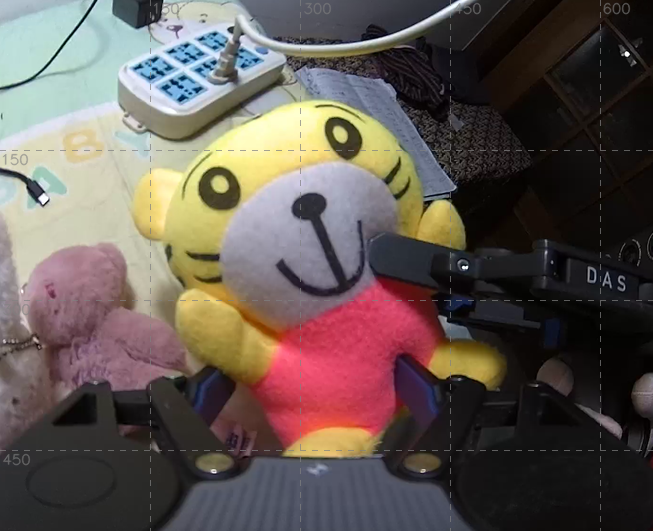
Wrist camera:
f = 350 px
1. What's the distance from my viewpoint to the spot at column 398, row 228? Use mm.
around 141 millimeters
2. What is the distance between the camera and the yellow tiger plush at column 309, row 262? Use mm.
around 124 millimeters
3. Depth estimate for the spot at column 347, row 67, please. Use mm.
around 665 millimeters
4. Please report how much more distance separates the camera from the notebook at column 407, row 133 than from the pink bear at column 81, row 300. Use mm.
around 476 millimeters
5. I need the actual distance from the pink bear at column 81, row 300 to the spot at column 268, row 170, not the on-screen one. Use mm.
around 117 millimeters
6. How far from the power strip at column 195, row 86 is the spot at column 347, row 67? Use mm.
around 510 millimeters
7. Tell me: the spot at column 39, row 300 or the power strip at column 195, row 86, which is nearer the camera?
the spot at column 39, row 300
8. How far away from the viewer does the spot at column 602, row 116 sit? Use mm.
around 829 millimeters
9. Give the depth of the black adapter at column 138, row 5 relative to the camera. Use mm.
around 275 millimeters
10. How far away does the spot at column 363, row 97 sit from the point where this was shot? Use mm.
around 607 millimeters
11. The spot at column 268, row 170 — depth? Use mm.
around 116 millimeters
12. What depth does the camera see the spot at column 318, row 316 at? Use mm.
around 130 millimeters
